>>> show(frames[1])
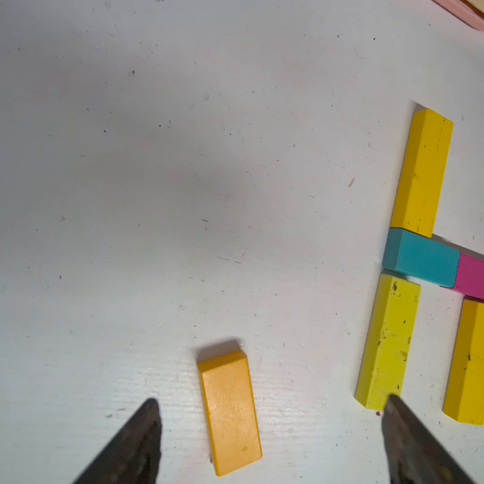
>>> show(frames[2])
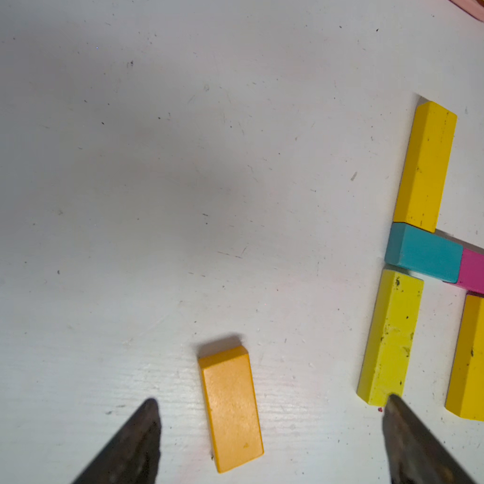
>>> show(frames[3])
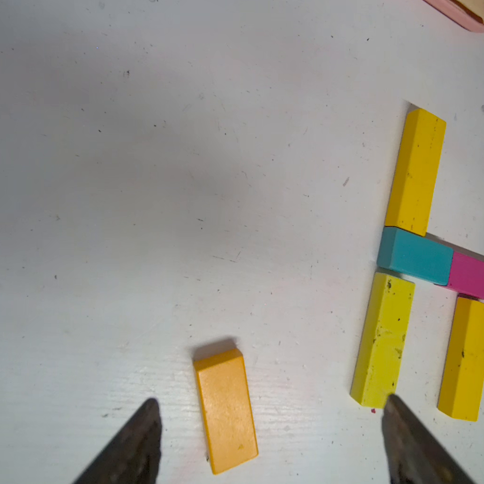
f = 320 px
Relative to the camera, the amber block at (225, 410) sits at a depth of nineteen centimetres.
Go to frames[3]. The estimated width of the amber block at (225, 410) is three centimetres.
